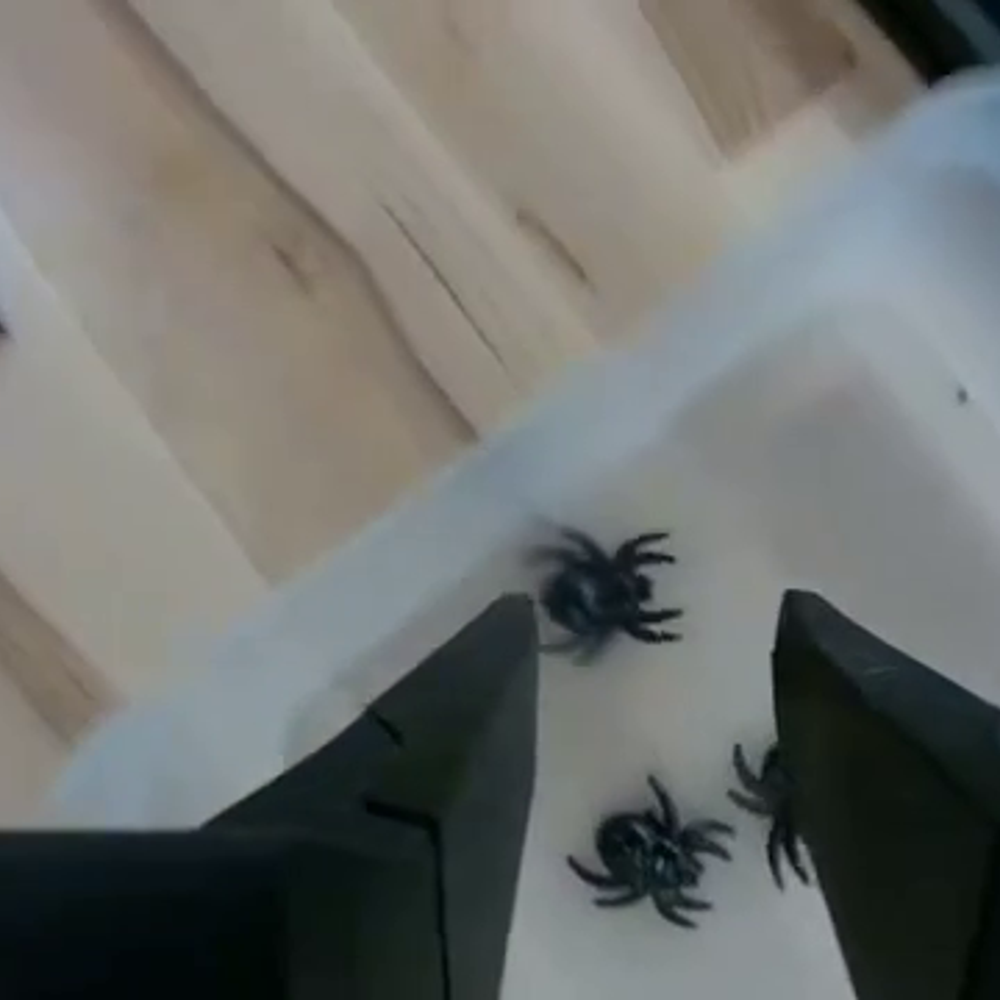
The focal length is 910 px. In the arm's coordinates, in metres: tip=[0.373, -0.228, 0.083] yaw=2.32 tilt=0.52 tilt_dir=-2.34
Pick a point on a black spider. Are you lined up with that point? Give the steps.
Black spider: at (645, 848)
Where the gripper would land: (650, 644)
Offset right in the image ≈ -0.001 m
Offset up in the image ≈ -0.041 m
Image right, in the arm's axes = (cos(yaw), sin(yaw)) = (cos(2.32), sin(2.32)) = (-0.681, 0.732)
Image up, in the arm's axes = (-sin(yaw), cos(yaw)) = (-0.732, -0.681)
Move = offset right × image right + offset up × image up = -0.001 × (-0.681, 0.732) + (-0.041) × (-0.732, -0.681) = (0.031, 0.027) m
New position = tip + move = (0.373, -0.228) + (0.031, 0.027) = (0.404, -0.201) m
Distance to move = √(0.031² + 0.027²) = 0.041 m
Lined up (within 0.02 m)? 0.041 ≥ 0.02, so no
